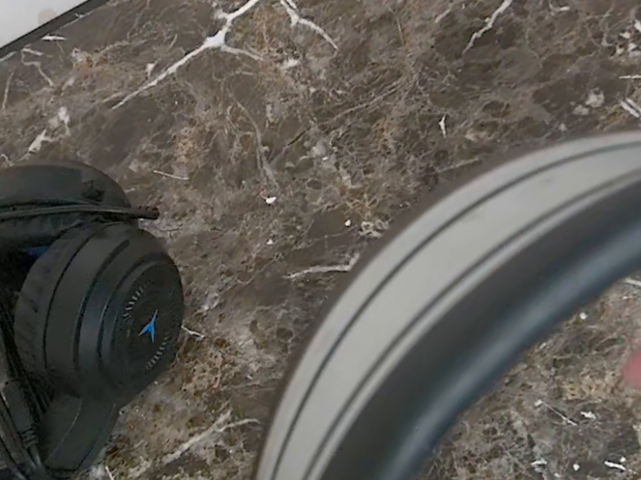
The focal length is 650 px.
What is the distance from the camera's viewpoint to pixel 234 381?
1.327 feet

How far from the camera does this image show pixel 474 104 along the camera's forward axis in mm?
487

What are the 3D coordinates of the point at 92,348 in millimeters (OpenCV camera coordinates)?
(-118, 51, 325)

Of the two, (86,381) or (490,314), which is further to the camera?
(86,381)

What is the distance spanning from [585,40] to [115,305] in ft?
1.29

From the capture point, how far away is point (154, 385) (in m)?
0.40

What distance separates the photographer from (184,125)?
48.6cm

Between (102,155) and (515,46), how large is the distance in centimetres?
32.3

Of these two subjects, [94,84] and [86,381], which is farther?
[94,84]

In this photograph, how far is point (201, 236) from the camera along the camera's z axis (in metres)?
0.45

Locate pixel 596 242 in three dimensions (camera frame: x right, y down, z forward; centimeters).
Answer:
(2.5, 0.0, 6.3)

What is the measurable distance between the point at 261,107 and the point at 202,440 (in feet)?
0.76

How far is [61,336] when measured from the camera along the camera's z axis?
12.67 inches

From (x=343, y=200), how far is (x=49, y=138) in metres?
0.23

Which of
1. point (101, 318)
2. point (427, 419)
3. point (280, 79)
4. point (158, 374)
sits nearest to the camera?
point (427, 419)

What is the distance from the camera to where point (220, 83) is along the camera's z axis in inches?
19.72

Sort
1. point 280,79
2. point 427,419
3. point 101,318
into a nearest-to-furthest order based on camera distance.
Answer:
point 427,419 → point 101,318 → point 280,79

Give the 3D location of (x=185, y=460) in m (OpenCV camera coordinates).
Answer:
(-0.082, 0.122, 0.385)

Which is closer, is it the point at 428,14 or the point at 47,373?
the point at 47,373

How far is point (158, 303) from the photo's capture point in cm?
36.6

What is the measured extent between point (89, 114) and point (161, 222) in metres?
0.11

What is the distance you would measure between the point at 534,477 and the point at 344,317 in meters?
0.34

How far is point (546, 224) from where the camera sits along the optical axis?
0.07m
